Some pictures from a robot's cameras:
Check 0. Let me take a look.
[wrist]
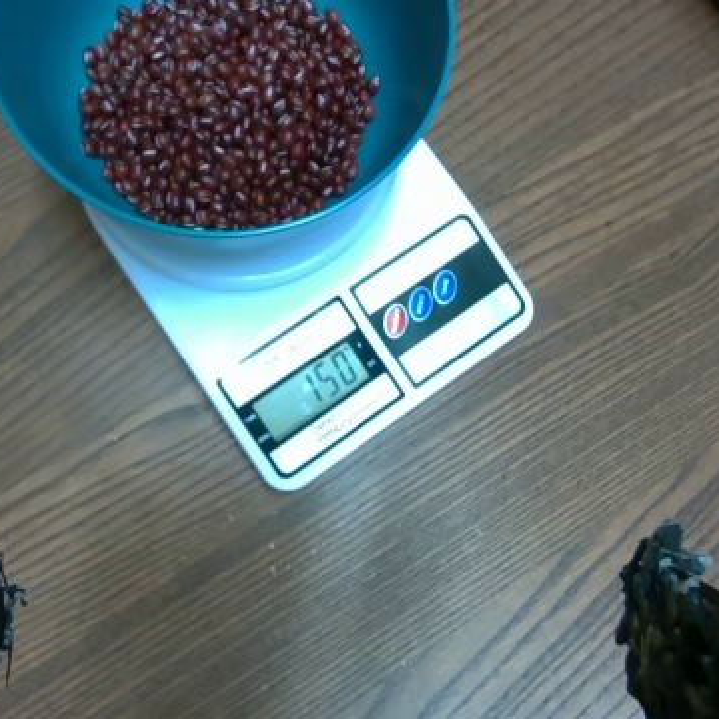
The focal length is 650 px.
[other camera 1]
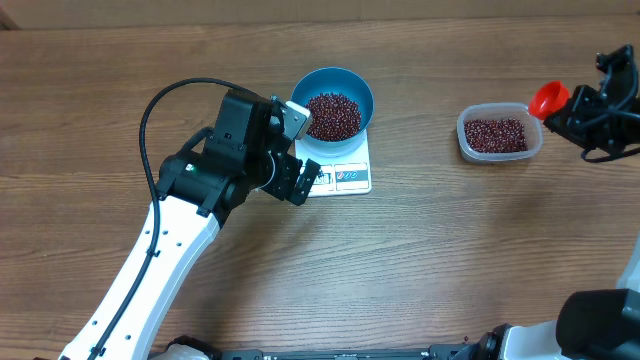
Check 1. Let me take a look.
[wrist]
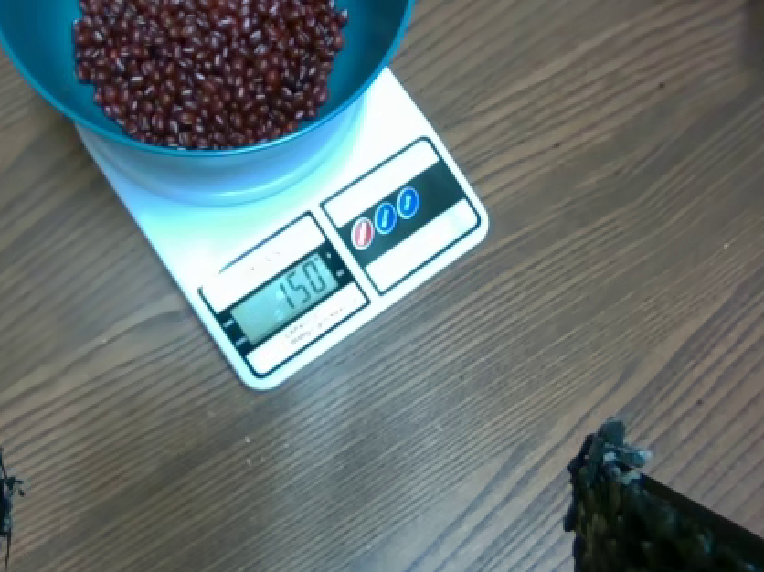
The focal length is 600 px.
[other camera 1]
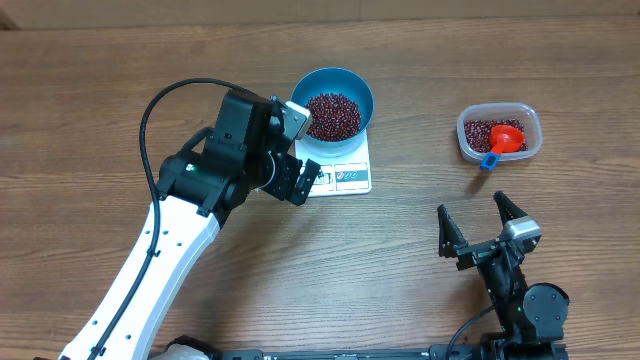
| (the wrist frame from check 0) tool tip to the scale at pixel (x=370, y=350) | 20.5 centimeters. |
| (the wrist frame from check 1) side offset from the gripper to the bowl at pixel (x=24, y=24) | Left 10.8 centimeters. |
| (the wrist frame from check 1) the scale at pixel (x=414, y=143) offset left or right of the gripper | Right 6.0 centimeters. |
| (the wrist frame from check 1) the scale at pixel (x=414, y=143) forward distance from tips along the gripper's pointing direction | 23.1 centimeters. |
